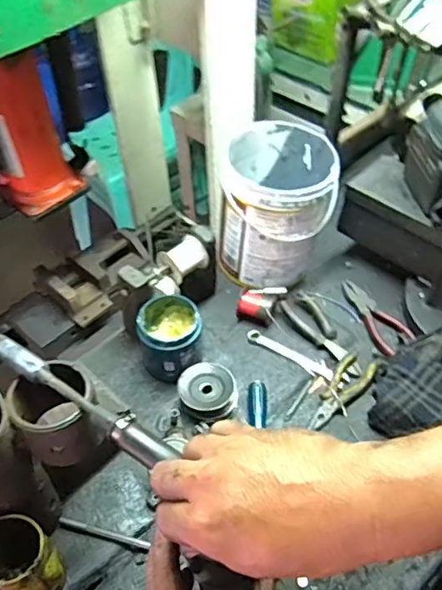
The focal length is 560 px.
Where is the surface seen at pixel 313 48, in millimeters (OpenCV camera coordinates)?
(243, -639, 1613)

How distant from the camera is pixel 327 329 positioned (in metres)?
0.91

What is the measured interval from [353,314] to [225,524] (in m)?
0.69

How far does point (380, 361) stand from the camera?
860mm

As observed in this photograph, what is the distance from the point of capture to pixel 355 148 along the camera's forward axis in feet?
4.08

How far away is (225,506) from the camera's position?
302mm

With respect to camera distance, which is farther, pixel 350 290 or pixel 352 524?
pixel 350 290

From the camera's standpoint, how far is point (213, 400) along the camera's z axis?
78.9 cm

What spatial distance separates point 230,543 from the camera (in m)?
0.30

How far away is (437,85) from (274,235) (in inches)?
20.33

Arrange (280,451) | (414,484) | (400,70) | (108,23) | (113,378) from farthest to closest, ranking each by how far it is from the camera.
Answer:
1. (108,23)
2. (400,70)
3. (113,378)
4. (280,451)
5. (414,484)

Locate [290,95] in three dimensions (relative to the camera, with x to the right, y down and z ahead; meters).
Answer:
(0.189, -0.529, 1.638)

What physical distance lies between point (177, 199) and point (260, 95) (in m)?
0.51

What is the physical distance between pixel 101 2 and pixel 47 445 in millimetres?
545

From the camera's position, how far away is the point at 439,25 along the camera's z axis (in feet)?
3.03

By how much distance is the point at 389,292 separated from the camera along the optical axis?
3.148ft

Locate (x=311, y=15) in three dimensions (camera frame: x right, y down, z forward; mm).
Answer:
(225, -686, 1536)

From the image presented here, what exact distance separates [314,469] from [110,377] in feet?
1.91

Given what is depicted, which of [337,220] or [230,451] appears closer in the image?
[230,451]

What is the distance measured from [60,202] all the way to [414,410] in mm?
661

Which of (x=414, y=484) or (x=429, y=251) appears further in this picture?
(x=429, y=251)

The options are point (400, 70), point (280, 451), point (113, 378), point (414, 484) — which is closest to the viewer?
point (414, 484)

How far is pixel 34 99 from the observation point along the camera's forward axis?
3.029 feet
